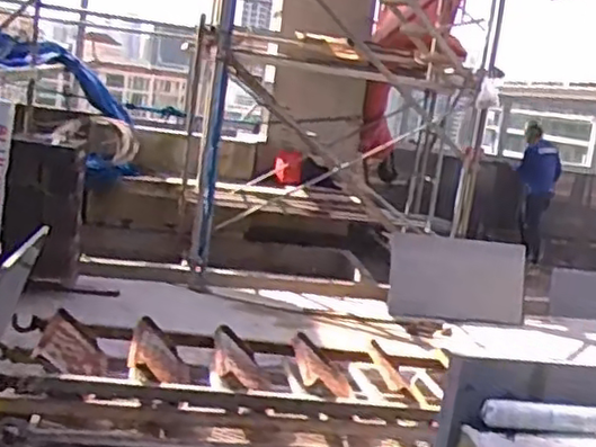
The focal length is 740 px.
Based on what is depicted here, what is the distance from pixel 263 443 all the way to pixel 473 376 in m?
1.383

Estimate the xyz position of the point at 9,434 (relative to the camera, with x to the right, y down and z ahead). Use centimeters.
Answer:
(-101.6, 74.4, 266.1)

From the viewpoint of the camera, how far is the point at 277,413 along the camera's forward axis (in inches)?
98.65

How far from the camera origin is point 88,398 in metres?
2.481

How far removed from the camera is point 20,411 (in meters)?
2.532

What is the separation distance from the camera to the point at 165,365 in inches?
103.56

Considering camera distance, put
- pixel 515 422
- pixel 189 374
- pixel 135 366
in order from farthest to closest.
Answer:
pixel 189 374 > pixel 135 366 > pixel 515 422

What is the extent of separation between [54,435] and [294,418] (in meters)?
0.788

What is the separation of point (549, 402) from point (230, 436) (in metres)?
1.452

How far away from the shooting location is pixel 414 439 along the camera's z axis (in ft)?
8.339

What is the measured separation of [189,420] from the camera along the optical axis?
2.520 meters

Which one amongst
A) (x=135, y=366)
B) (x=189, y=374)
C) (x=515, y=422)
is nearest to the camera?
(x=515, y=422)

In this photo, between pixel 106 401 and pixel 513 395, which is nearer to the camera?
pixel 513 395

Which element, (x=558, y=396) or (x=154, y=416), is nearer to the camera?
(x=558, y=396)

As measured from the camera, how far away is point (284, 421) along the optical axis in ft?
8.195

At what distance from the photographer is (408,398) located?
2564mm

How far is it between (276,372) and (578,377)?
1683 mm

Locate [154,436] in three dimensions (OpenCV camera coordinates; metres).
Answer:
(-0.482, 0.721, 2.532)

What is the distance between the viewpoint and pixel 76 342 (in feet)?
8.576

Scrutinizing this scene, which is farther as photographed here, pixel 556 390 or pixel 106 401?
pixel 106 401

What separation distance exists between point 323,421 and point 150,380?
60.4cm

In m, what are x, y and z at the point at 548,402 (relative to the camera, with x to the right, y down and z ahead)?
(0.442, 0.317, 1.293)

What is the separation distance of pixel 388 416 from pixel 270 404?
1.333 feet
